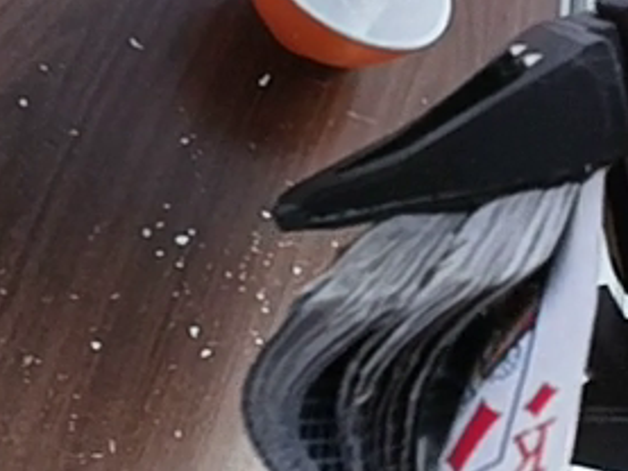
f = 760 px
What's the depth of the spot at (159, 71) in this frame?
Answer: 0.351 metres, roughly.
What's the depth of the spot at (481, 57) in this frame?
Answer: 0.479 metres, roughly.
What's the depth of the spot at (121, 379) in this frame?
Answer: 0.282 metres, roughly.
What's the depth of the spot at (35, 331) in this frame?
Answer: 0.274 metres, roughly.
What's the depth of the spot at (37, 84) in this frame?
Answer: 0.316 metres, roughly.
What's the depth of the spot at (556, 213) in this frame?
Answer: 0.125 metres, roughly.
